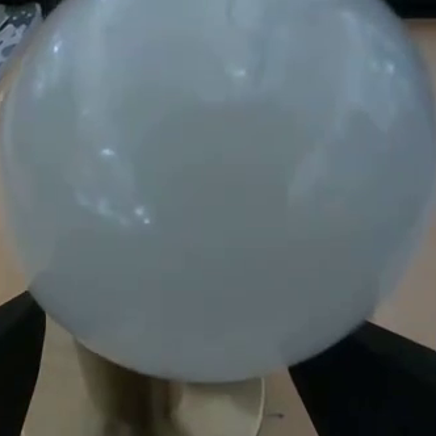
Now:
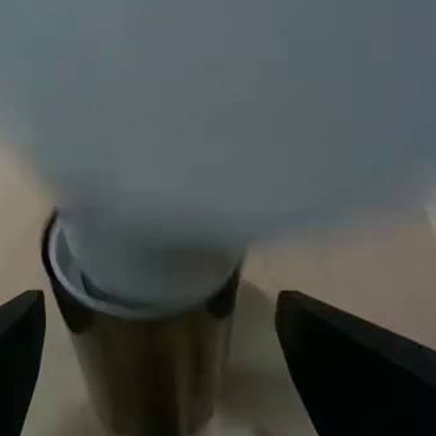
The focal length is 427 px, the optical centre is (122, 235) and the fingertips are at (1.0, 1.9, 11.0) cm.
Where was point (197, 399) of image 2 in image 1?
[170, 387]
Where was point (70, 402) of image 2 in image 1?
[71, 392]
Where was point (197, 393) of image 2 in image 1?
[170, 382]
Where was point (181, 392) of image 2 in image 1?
[154, 380]
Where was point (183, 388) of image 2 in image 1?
[157, 378]
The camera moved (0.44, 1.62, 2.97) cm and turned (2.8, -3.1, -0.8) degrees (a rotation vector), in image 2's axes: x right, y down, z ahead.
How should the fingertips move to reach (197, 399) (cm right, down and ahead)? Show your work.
Same point in image 1: (170, 387)
Lens distortion: small
Without the rotation = (170, 387) rotated by (-2.8, 3.1, 0.8) degrees = (192, 413)
Disparity in y = 413 - 399 = 14 px
Pixels from centre = 413 - 235 = 178 px
Depth = (focal length × move down - pixels from centre × move ahead) / disparity = (427 × 1.62 - 178 × 2.97) / 14 = (691.74 - 528.66) / 14 = 163.08 / 14 = 11.6 cm
Right of the camera = (x - centre x) × depth / focal length = (197 - 122) × 11.6 / 427 = 2.0 cm
Down from the camera = (y - centre y) × depth / focal length = (399 - 235) × 11.6 / 427 = 4.5 cm
From the fingertips = (right, down, depth) - fingertips = (2.0, 4.5, 11.6) - (1.0, 1.9, 11.0) = (1.0, 2.6, 0.6) cm
Is that point where the fingertips would close? no
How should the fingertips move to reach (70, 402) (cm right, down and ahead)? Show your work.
Same point in image 1: (71, 392)
Lens distortion: small
Without the rotation = (71, 392) rotated by (-2.8, 3.1, 0.8) degrees = (91, 415)
Disparity in x = 91 - 70 = 21 px
Pixels from centre = 91 - 122 = -31 px
Depth = (focal length × move right - pixels from centre × move ahead) / disparity = (427 × 0.44 - (-31) × 2.97) / 21 = (187.88 - (-92.07)) / 21 = 279.95 / 21 = 13.3 cm
Right of the camera = (x - centre x) × depth / focal length = (70 - 122) × 13.3 / 427 = -1.6 cm
Down from the camera = (y - centre y) × depth / focal length = (402 - 235) × 13.3 / 427 = 5.2 cm
From the fingertips = (right, down, depth) - fingertips = (-1.6, 5.2, 13.3) - (1.0, 1.9, 11.0) = (-2.6, 3.3, 2.3) cm
Is that point where the fingertips would close? no
